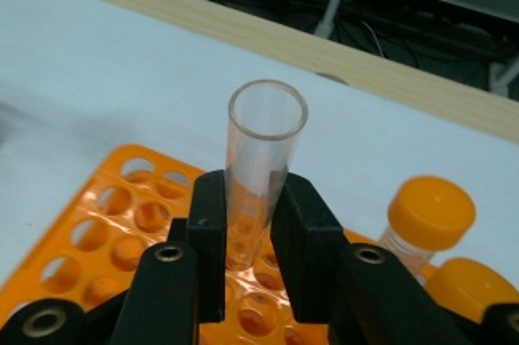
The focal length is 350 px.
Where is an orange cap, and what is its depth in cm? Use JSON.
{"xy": [431, 210], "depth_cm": 9.6}
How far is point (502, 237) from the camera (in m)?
0.241
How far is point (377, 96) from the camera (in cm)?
32.0
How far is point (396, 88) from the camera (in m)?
0.362
